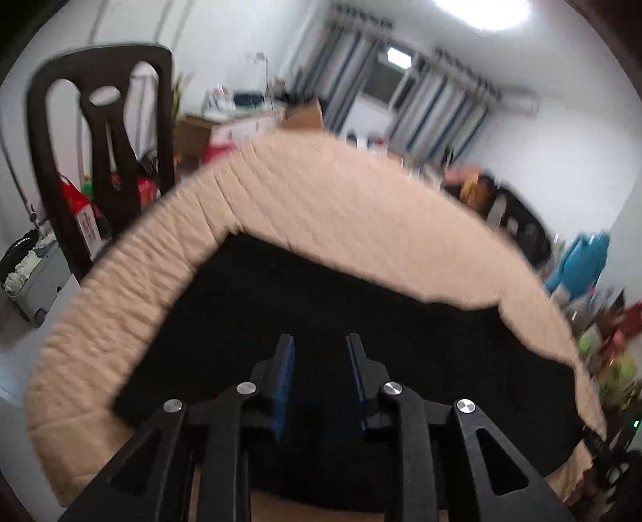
As for the spot at pixel (266, 472) and the spot at pixel (200, 227), the farther away is the spot at pixel (200, 227).
Weighing the spot at pixel (425, 138) against the spot at pixel (279, 201) for camera distance, the nearer is the spot at pixel (279, 201).
Ranking the spot at pixel (135, 255) and the spot at pixel (411, 149) by depth, the farther comes out as the spot at pixel (411, 149).
A straight line from the spot at pixel (266, 472) to the spot at pixel (279, 201) would be 0.24 metres long.
